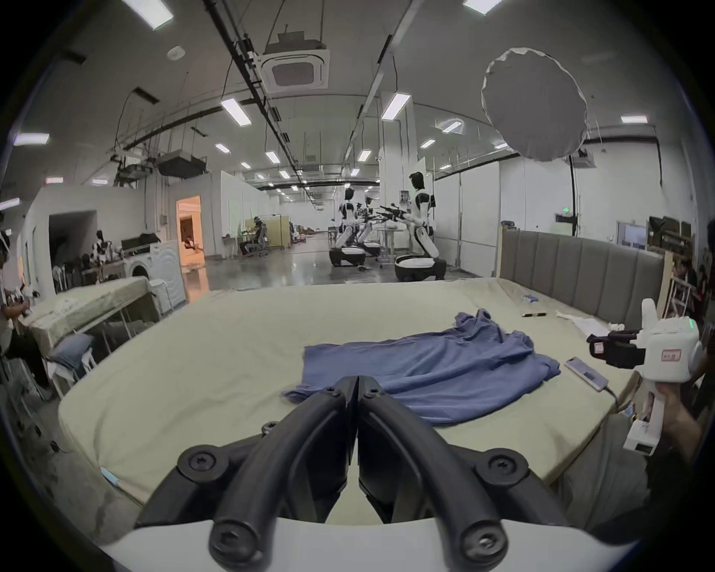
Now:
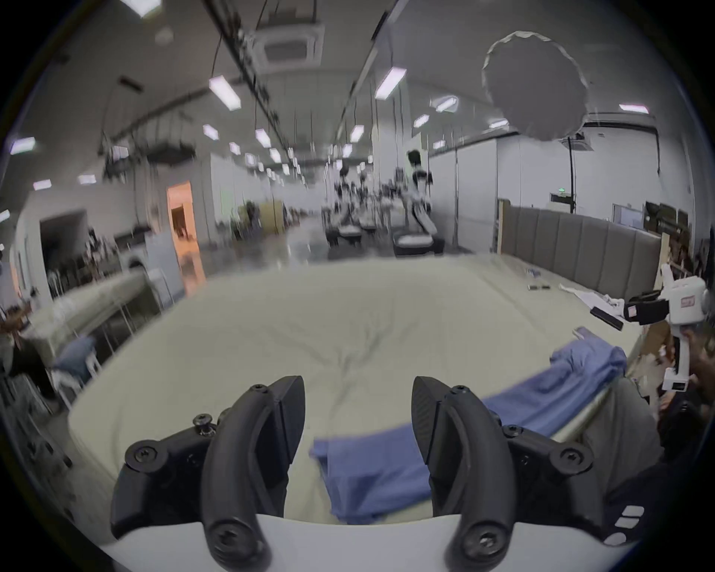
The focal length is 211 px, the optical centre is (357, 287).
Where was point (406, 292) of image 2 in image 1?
[393, 318]
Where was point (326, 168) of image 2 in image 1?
[334, 189]
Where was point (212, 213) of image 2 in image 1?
[220, 227]
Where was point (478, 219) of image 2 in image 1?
[481, 242]
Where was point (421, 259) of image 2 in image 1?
[416, 283]
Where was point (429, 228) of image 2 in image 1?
[431, 251]
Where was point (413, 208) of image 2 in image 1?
[415, 231]
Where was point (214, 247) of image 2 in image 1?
[220, 259]
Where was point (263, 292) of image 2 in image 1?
[255, 311]
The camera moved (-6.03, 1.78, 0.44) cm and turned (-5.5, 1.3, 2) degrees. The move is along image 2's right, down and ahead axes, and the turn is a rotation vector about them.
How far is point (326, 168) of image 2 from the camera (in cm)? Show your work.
Same point in image 1: (334, 189)
Lens distortion: too large to triangulate
Depth: about 740.8 cm
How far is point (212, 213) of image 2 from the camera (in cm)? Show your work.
Same point in image 1: (220, 227)
Lens distortion: too large to triangulate
Depth: about 561.5 cm
